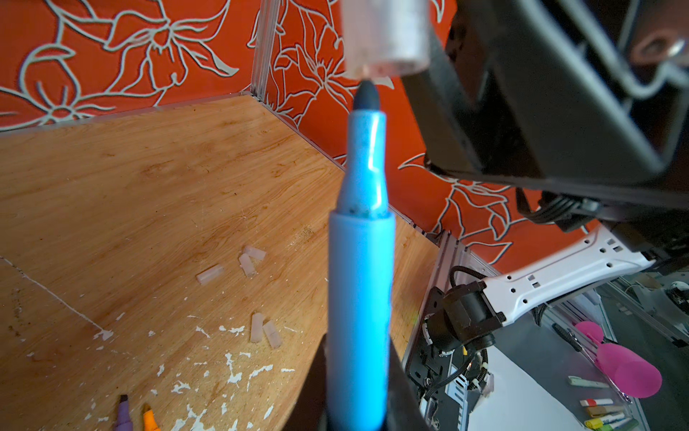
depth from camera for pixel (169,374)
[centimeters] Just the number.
28.9
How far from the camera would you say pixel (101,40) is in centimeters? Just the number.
43.6
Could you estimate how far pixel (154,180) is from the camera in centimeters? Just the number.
43.8
